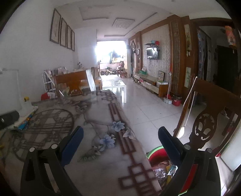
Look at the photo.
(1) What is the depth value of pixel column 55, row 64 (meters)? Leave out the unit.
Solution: 1.282
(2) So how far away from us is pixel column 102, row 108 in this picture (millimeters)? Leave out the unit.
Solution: 499
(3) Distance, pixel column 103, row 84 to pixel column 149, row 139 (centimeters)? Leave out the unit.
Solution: 165.4
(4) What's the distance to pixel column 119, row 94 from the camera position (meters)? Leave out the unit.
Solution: 2.651
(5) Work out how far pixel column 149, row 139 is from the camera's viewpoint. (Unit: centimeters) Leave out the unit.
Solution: 118.0
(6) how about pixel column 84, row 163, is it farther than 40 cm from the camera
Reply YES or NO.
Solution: NO.
